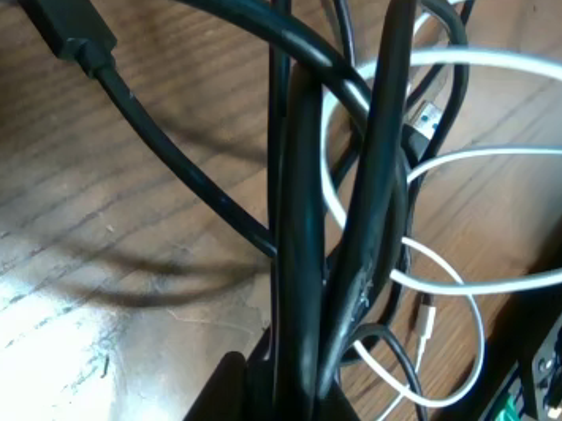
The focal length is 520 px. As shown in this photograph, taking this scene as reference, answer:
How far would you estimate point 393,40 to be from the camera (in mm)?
86

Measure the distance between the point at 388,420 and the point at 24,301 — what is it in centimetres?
20.7

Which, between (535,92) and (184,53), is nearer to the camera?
(184,53)

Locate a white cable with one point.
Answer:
(553, 68)

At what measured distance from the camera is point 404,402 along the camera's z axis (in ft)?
0.935

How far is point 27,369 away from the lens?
0.142m

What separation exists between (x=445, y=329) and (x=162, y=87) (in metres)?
0.226

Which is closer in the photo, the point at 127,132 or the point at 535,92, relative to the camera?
the point at 127,132

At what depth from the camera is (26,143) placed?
0.431 ft

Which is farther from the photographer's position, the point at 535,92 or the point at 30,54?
the point at 535,92

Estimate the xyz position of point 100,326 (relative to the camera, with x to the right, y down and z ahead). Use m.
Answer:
(-0.055, 0.035, 0.155)

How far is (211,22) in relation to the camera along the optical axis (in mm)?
163

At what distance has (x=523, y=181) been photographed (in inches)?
13.62

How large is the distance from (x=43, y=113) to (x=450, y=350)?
0.876ft

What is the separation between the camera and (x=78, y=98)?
139 millimetres

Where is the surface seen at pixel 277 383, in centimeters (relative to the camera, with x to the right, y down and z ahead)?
(-0.1, 2.5, 7.4)

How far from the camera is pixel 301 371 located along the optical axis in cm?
7.2

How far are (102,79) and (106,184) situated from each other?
0.031m
